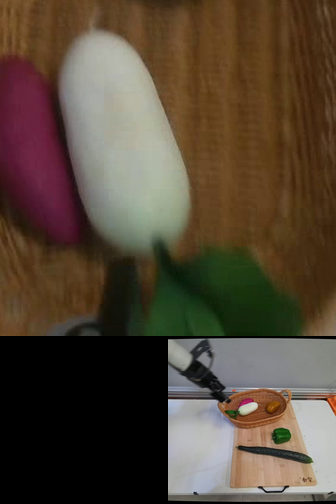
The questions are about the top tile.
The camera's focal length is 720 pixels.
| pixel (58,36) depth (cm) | 46 |
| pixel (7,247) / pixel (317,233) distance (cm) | 17 |
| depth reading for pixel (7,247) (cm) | 41 |
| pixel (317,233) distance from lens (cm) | 38 |
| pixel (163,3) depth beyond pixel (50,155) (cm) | 7 |
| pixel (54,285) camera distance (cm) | 40 |
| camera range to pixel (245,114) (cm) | 43 |
